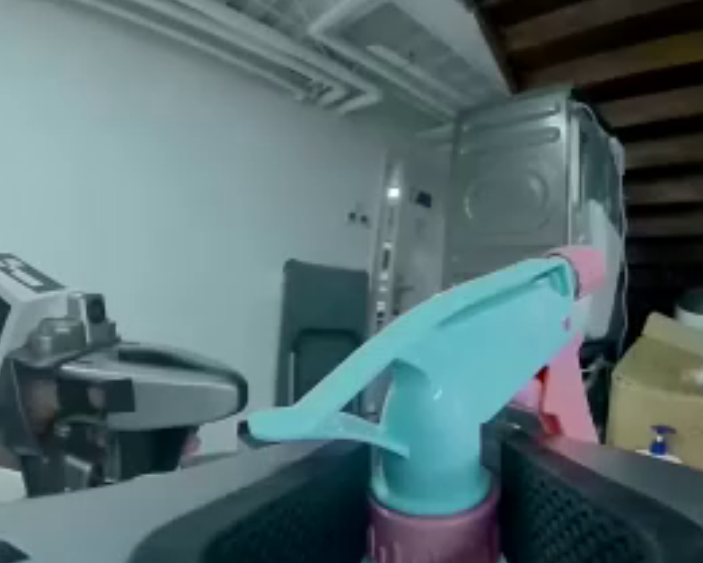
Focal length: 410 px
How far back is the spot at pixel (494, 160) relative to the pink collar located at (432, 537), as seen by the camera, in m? 1.21 metres
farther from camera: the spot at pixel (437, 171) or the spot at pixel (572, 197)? the spot at pixel (437, 171)
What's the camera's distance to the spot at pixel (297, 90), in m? 2.60 metres
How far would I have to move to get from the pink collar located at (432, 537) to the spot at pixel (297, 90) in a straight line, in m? 2.87 metres
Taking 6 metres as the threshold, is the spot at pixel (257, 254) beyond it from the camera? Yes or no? no
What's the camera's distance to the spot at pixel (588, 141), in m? 1.14 metres
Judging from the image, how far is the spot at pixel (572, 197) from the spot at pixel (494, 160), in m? 0.33 metres
